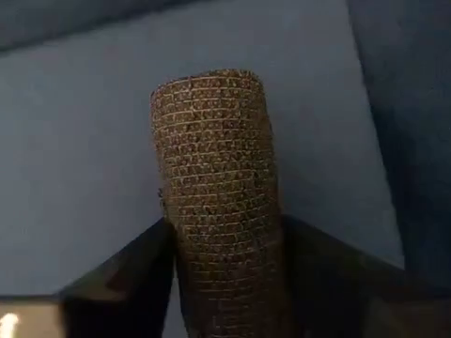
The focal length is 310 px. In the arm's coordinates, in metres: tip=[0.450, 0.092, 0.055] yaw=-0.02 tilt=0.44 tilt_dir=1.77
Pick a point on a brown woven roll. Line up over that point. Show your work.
Brown woven roll: at (216, 188)
Spot straight below the gripper: (224, 225)
Offset right in the image ≈ -0.001 m
Offset up in the image ≈ 0.013 m
Image right, in the arm's axes = (cos(yaw), sin(yaw)) = (cos(-0.02), sin(-0.02)) = (1.000, -0.020)
Image up, in the arm's axes = (-sin(yaw), cos(yaw)) = (0.020, 1.000)
Move = offset right × image right + offset up × image up = -0.001 × (1.000, -0.020) + 0.013 × (0.020, 1.000) = (-0.001, 0.013) m
Target = tip + move = (0.450, 0.092) + (-0.001, 0.013) = (0.449, 0.105) m
Distance to move = √((-0.001)² + 0.013²) = 0.013 m
Lined up already (within 0.02 m)? 0.013 < 0.02, so yes
